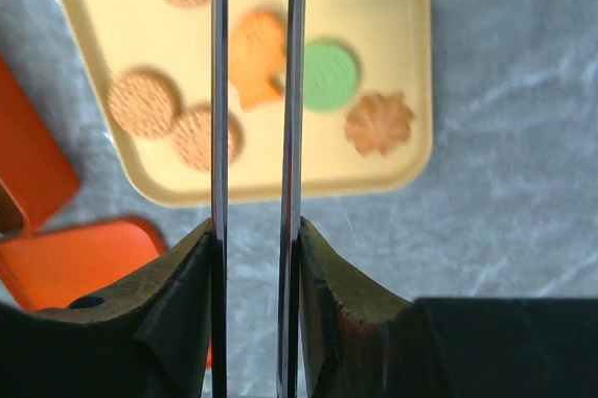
If a hook dragged the orange cookie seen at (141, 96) horizontally until it lined up with the picture's centre, would it move right or left?
1: left 2: right
2
After a horizontal flip (left swapped with right), which half of the image would the orange cookie be in, right or left?
1: left 2: right
2
